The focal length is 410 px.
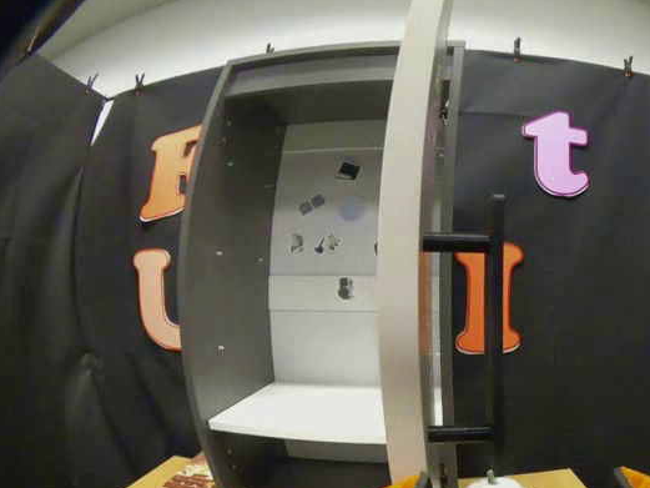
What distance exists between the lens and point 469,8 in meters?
1.103

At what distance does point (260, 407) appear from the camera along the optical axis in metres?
0.601

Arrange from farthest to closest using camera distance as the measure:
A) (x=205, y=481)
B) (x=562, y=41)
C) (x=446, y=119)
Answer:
(x=562, y=41), (x=205, y=481), (x=446, y=119)

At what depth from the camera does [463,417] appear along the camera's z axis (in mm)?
804

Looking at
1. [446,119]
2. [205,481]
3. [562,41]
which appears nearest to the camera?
[446,119]

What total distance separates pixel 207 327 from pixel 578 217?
0.831 meters

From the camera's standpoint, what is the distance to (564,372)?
29.73 inches

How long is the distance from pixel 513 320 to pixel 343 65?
694 millimetres

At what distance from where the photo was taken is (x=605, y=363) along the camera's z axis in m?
0.728

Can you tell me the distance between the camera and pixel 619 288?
2.445ft

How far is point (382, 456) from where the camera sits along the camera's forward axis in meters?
0.664

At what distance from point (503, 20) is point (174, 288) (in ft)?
4.174

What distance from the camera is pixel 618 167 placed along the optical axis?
79.5cm

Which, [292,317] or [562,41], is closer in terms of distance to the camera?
[292,317]

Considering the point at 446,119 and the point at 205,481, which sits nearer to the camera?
the point at 446,119

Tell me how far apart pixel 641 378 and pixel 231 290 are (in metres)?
0.956

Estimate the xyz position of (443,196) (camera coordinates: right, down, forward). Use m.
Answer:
(0.148, -0.070, 0.493)

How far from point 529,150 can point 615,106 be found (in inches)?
12.88

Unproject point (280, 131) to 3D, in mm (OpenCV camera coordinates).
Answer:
(-99, -226, 713)

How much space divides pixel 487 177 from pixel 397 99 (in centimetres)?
80.6

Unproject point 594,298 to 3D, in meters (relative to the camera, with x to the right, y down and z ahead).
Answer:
(0.617, 0.139, 0.760)

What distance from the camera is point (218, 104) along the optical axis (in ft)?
1.965
